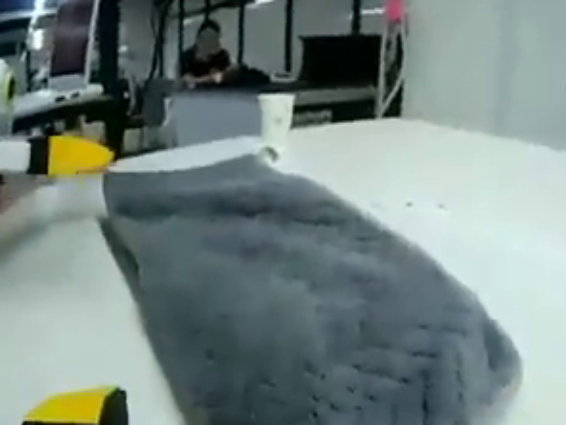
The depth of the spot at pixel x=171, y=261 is 25.1 cm.
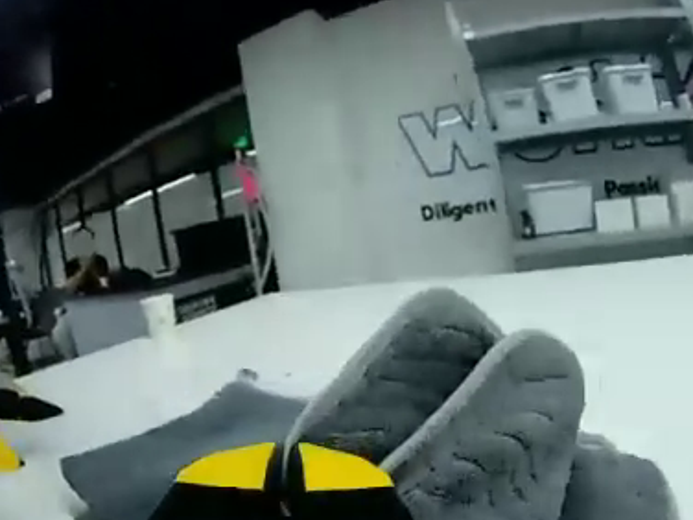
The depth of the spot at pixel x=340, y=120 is 261.8 cm.
